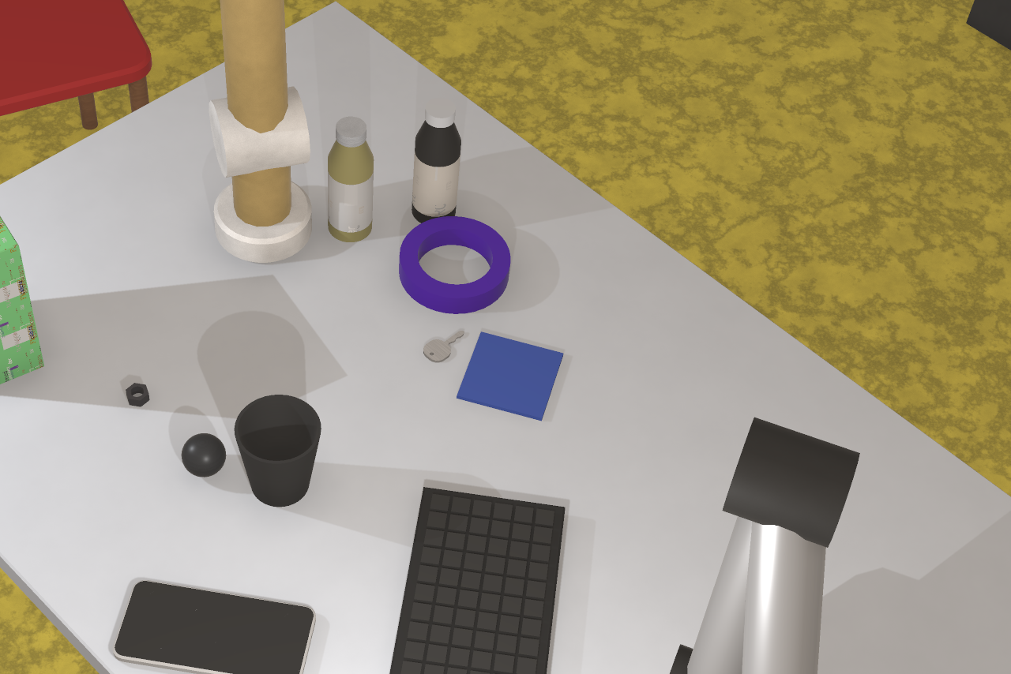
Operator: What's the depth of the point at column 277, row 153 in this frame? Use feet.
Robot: about 5.2 ft
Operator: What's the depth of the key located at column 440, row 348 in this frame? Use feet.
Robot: about 5.4 ft
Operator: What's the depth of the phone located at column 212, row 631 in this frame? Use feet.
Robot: about 4.6 ft
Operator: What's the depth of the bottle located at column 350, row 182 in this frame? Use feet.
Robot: about 5.4 ft
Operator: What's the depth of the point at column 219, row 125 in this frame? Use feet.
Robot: about 5.2 ft
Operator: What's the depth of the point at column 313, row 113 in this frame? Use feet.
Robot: about 6.0 ft
